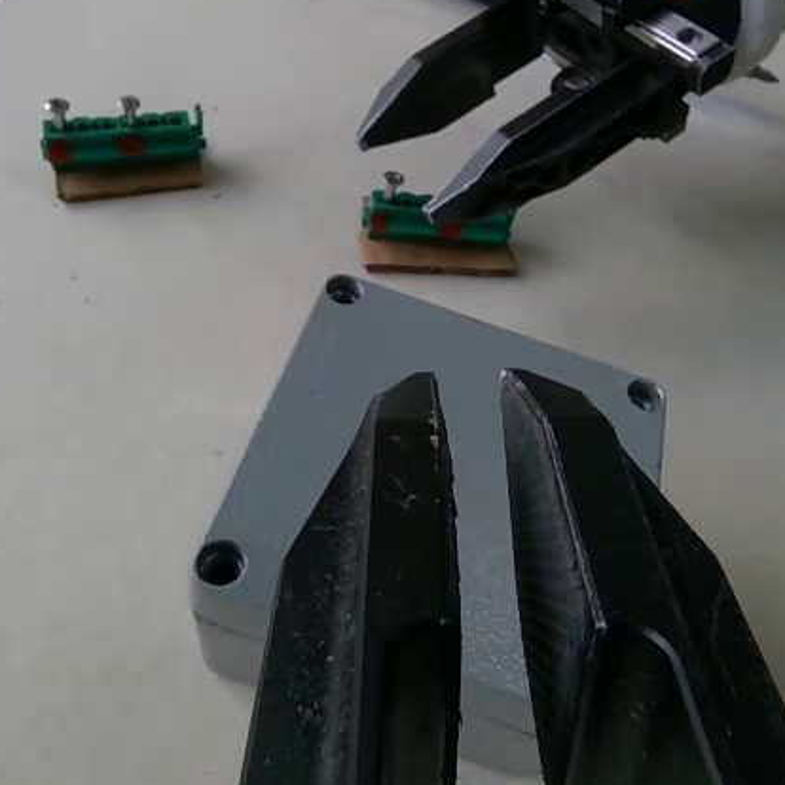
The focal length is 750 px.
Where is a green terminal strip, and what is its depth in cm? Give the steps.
Position in the image: (90, 143)
Endpoints: (42, 147), (201, 133)
Apparent span = √((201 - 42)² + (147 - 133)²) = 160 px
True span ≈ 4.8 cm
Depth = focal length · true span / apparent span = 750 · 4.8 / 160 = 22.5 cm
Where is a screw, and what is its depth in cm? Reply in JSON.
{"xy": [55, 105], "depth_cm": 22.0}
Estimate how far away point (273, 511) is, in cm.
13.4
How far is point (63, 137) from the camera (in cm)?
22.4
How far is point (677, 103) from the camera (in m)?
0.216
